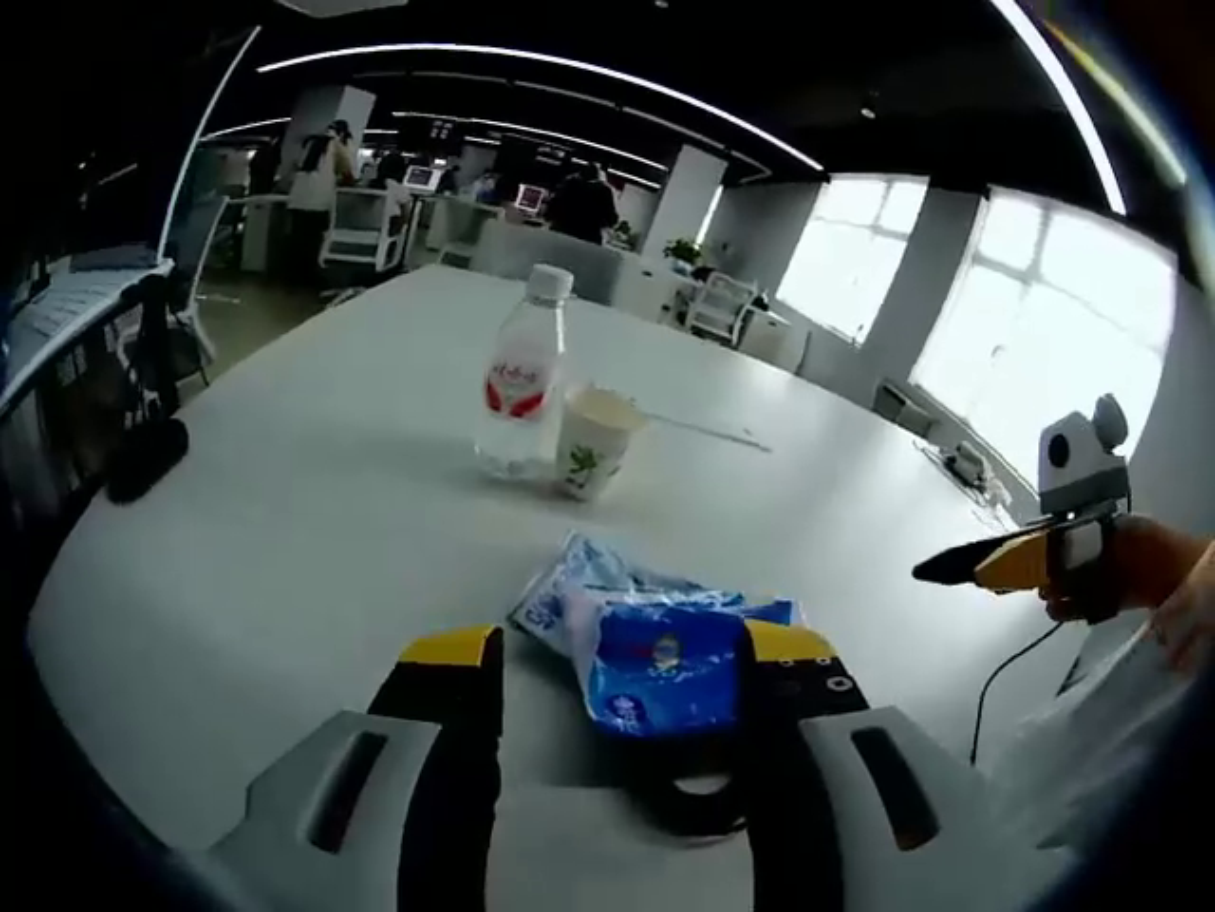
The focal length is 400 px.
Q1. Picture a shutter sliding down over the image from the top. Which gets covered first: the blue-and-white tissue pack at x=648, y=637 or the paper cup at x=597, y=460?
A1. The paper cup

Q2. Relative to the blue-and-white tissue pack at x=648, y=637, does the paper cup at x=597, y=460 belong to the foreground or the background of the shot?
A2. The background

